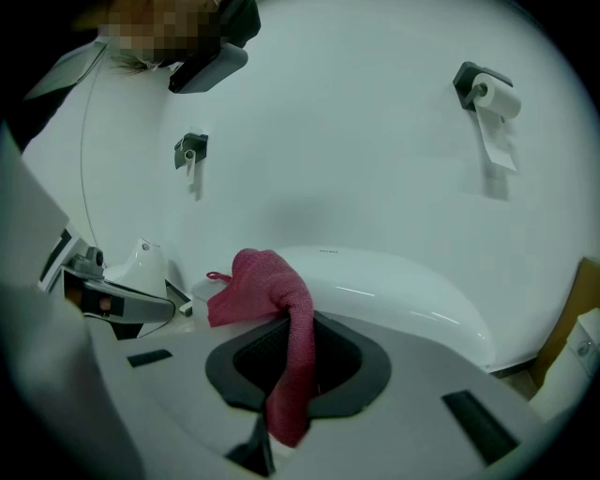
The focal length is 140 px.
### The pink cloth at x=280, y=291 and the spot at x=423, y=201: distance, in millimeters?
366

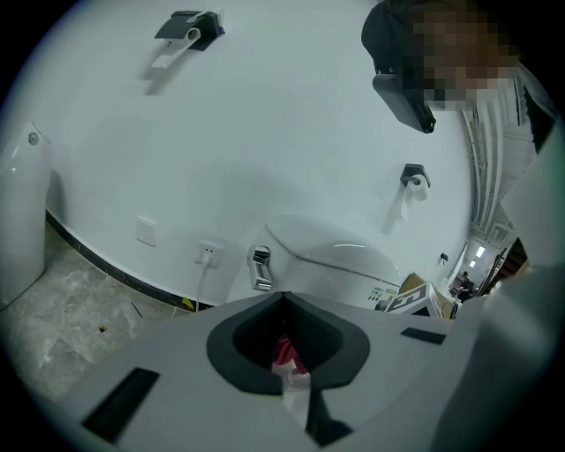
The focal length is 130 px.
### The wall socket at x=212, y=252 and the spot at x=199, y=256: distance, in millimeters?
55

